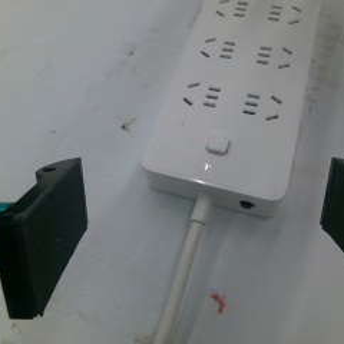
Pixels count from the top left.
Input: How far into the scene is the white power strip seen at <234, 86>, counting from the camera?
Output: 20.2 cm
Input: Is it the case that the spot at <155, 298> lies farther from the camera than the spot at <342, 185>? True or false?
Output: True
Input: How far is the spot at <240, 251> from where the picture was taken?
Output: 18.4 cm
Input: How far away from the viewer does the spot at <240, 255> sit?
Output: 18.3 cm
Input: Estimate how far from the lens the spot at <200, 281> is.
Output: 17.9 cm
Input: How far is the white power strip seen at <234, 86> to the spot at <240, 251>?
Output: 10.4 cm
